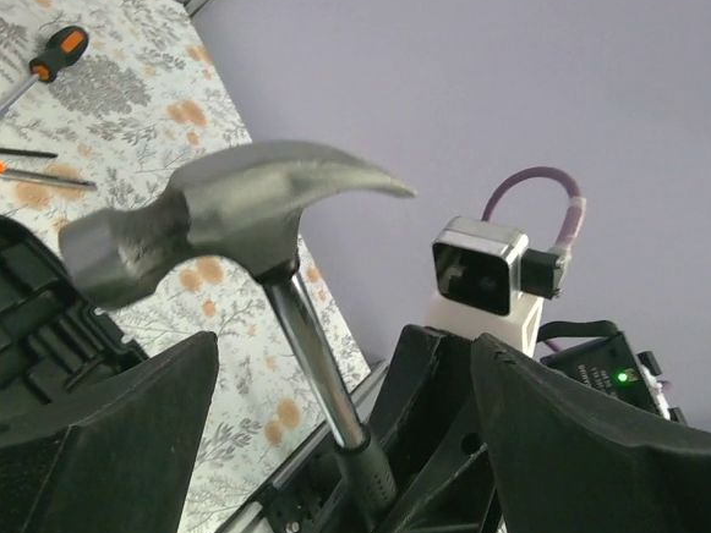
> Suppose two copies of the hammer near column 143, row 245 slid sideways at the same speed in opposite directions. Which way, left or right, is the one that exits the photo last going? Format: JSON
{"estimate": "right"}
> Moving sideways at a steady speed, the black tool case near column 37, row 344 would exit the picture slowest by heading which way, left or right? Format: JSON
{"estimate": "right"}
> With the gripper at the image centre, which of its sides is more likely to bump the hammer near column 143, row 245, left or right? Format: JSON
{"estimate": "left"}
> Once the photo is flipped left to right, which side of the frame holds the black tool case near column 37, row 344, left or right? Format: JSON
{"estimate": "right"}
